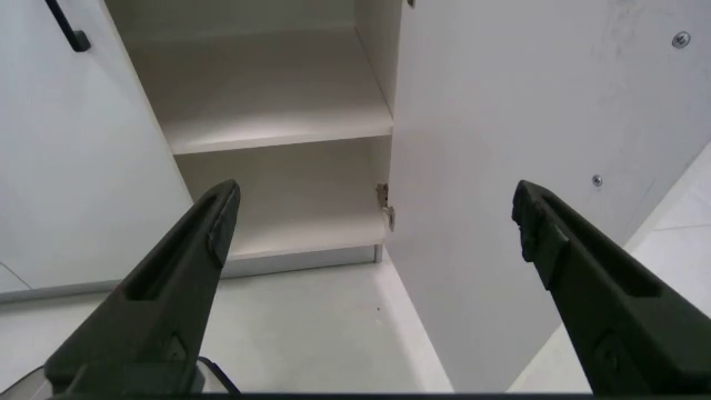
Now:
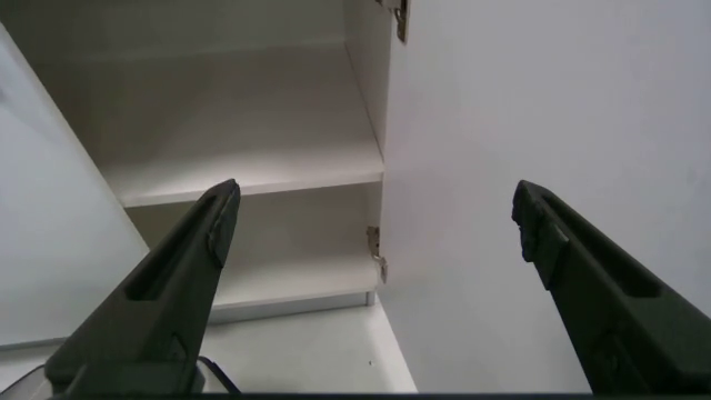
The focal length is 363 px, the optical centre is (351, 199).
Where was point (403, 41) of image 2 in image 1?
[412, 6]
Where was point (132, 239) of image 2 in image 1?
[178, 184]
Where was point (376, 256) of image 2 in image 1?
[384, 207]
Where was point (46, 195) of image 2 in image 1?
[113, 138]
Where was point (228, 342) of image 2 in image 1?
[249, 294]
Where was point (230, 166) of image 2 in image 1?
[260, 121]
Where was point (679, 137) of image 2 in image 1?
[583, 23]
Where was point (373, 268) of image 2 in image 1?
[382, 221]
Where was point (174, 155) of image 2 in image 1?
[213, 114]
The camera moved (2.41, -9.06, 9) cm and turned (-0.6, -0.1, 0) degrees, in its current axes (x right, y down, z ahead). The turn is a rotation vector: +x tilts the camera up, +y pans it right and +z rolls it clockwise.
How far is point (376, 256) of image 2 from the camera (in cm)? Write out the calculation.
In image 1: (384, 207)
Lens distortion: small
Corrected for the turn = (384, 207) rotated by (0.6, 0.1, 0) degrees = (385, 203)
Shift in y = 203 - 256 = -53 px
Pixels from centre = 203 - 199 = 4 px
Depth = (focal length * move down - pixels from centre * move ahead) / shift = (363 * (-9.06) - 4 * 9) / (-53) = (-3288.78 - 36) / (-53) = -3324.78 / (-53) = 62.7 cm
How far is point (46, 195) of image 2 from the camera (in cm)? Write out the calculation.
In image 1: (113, 138)
Lens distortion: small
Corrected for the turn = (113, 138) rotated by (0.6, 0.1, 0) degrees = (113, 134)
Shift in x = 113 - 46 = 67 px
Pixels from centre = 113 - 351 = -238 px
Depth = (focal length * move right - pixels from centre * move ahead) / shift = (363 * 2.41 - (-238) * 9) / 67 = (874.83 - (-2142)) / 67 = 3016.83 / 67 = 45.0 cm
